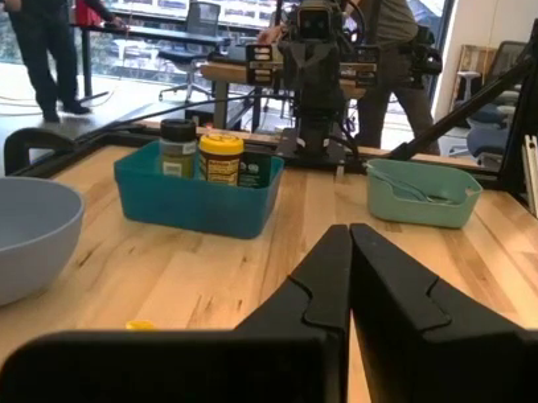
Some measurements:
Q: If the robot must push one through a tight opening, which is the safer choice, the teal bin at (448, 184) or the yellow-lidded jar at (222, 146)?
A. the yellow-lidded jar
B. the teal bin
A: A. the yellow-lidded jar
Q: Is it a mistake to think the teal bin at (448, 184) is smaller in real life than the yellow-lidded jar?
A. no
B. yes
A: B. yes
